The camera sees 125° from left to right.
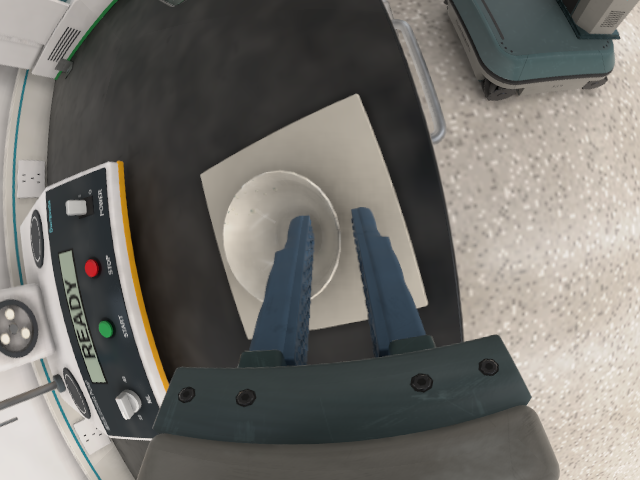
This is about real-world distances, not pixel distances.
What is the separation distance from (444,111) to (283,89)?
36.89 inches

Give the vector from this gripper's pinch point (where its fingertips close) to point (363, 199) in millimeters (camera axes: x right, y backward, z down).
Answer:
(21, -20, -18)

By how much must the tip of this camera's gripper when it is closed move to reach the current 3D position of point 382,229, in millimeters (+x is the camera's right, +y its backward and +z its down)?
(33, -18, 2)

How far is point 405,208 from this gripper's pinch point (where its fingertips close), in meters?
0.052

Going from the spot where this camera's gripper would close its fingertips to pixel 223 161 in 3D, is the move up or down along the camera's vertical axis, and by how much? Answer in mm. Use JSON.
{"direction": "up", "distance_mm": 56}

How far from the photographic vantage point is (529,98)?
2.621 ft

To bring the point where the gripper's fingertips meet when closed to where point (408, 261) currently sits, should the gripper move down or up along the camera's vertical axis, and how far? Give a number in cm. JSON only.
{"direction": "down", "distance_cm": 2.2}

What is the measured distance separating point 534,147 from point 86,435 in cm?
154.2

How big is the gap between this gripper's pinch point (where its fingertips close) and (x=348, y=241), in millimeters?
31

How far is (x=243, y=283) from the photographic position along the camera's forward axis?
0.622 feet

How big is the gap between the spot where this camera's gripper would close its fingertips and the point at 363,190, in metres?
0.037

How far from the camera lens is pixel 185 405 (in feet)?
0.177

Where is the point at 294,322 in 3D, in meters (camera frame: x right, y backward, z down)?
(-0.008, -0.090, 0.026)

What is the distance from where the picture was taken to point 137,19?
287 millimetres

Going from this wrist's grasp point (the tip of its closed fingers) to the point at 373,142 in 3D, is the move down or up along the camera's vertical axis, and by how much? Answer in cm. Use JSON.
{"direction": "up", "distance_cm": 5.5}

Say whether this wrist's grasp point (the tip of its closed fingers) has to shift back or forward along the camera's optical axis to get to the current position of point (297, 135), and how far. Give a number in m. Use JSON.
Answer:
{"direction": "forward", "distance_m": 0.034}

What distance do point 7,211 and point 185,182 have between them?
505 millimetres

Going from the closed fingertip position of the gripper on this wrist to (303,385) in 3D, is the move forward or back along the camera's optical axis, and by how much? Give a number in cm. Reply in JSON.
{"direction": "back", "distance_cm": 11.1}

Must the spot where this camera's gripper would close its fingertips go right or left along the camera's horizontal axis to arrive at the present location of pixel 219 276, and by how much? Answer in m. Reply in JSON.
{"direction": "left", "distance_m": 0.096}

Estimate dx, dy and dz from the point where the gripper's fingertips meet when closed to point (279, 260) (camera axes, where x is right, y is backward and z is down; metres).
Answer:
(-0.024, 0.043, 0.017)
